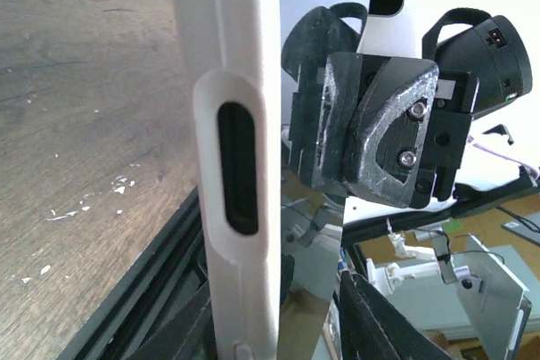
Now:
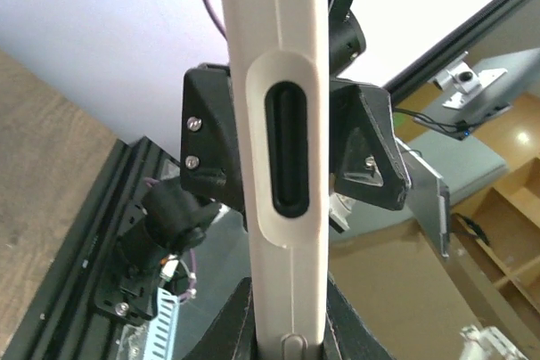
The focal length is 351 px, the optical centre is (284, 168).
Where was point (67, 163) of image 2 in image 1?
hidden
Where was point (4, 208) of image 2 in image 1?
[161, 148]
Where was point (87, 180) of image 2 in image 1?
hidden
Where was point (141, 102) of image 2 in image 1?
hidden
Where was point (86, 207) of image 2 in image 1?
hidden
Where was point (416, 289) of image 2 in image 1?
out of view
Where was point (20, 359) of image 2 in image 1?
[139, 277]
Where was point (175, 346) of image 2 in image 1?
hidden
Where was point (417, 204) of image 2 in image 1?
[482, 312]
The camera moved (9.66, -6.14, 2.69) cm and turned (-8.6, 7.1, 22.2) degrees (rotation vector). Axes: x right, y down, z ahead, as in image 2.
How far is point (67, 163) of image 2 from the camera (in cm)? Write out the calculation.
Same point in image 1: hidden, so can't triangulate
Depth ≈ 50.7 cm
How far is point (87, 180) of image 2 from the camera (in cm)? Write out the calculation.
Same point in image 1: hidden, so can't triangulate
Depth ≈ 51.9 cm
